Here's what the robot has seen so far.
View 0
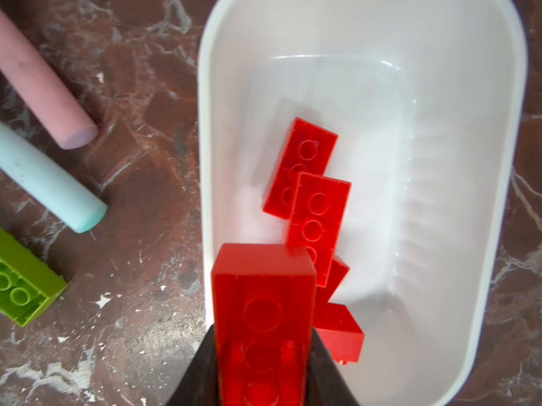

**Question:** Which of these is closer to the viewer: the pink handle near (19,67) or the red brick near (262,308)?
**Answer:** red brick

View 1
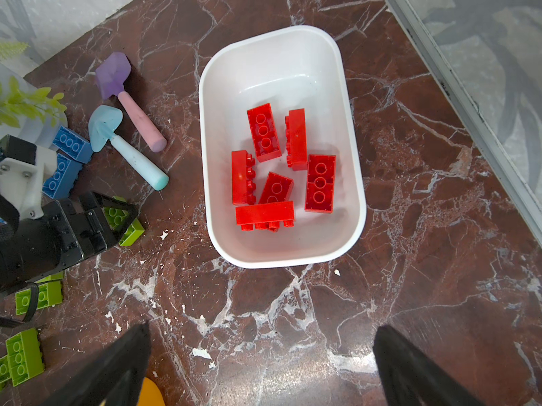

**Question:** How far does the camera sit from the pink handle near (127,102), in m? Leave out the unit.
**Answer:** 0.334

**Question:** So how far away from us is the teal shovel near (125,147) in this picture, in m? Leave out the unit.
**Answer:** 0.324

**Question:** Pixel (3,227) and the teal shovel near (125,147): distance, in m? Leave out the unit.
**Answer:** 0.162

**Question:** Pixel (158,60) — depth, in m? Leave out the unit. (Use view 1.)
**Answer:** 0.369

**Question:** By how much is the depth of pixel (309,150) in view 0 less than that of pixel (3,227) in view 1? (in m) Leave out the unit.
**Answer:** 0.041

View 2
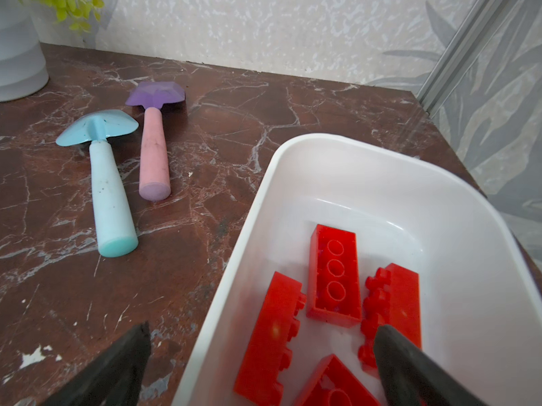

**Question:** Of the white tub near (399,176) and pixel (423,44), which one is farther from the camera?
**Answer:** pixel (423,44)

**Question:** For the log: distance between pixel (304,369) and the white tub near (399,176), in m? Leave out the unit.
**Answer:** 0.157

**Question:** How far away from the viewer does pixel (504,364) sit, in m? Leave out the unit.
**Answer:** 0.132

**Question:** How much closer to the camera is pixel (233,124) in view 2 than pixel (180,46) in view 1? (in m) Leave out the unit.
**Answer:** 0.072

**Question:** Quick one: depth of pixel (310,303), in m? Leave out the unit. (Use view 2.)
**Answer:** 0.157

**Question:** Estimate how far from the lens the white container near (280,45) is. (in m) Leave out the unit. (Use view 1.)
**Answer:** 0.274

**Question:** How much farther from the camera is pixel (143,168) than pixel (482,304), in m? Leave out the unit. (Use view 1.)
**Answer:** 0.063

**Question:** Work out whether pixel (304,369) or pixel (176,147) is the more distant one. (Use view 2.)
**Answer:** pixel (176,147)

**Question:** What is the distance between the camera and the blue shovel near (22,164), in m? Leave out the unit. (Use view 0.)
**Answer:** 0.138

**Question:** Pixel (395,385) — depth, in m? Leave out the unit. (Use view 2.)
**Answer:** 0.084

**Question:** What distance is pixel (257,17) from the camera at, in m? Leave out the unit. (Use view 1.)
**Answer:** 0.346

